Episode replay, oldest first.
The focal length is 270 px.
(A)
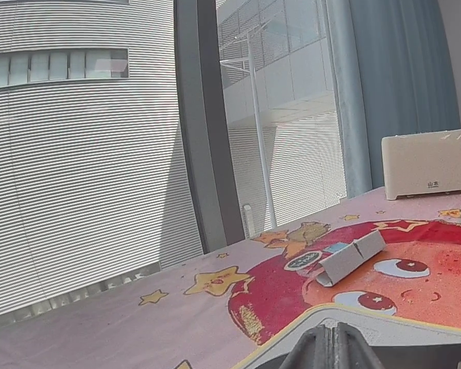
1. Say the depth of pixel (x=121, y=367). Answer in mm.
Around 194 mm
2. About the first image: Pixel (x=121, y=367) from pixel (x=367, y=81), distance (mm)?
Around 1145 mm
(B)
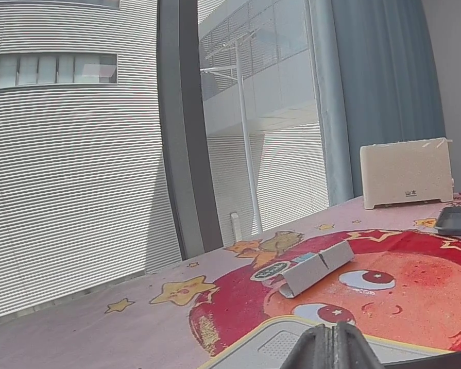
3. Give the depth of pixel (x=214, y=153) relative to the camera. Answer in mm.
Around 950 mm
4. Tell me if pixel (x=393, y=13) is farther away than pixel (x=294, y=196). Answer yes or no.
Yes
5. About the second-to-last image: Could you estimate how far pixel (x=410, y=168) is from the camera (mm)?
Around 529 mm
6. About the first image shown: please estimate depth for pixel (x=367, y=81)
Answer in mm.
Around 961 mm
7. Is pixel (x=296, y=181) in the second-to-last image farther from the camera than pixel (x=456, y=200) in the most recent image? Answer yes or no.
Yes
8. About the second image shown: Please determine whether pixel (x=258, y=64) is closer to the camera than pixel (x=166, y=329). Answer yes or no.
No
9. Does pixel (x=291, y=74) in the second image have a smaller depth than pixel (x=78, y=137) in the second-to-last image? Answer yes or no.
No
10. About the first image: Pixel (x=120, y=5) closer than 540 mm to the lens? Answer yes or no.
No
